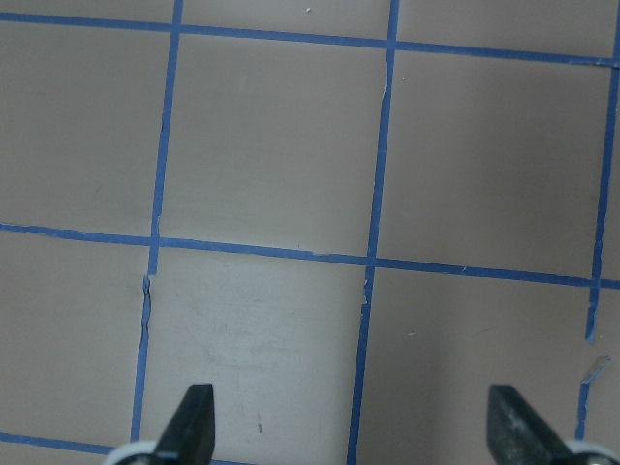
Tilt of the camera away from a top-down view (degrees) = 2
